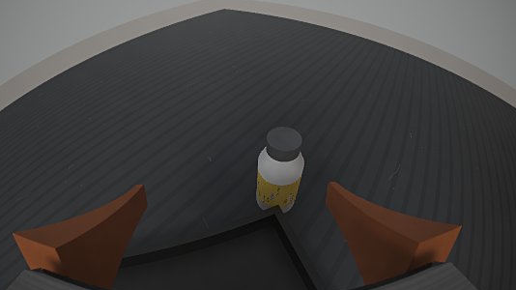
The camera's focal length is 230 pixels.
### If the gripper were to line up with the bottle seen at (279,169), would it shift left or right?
My answer: right.

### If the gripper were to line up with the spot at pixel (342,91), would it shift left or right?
My answer: right.

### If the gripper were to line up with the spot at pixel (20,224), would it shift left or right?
My answer: left.

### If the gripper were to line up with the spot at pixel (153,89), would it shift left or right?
My answer: left.

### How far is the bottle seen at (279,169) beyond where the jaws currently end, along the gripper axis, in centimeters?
6.1 cm more.

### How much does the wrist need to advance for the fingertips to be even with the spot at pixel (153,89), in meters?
The spot at pixel (153,89): 0.337 m.

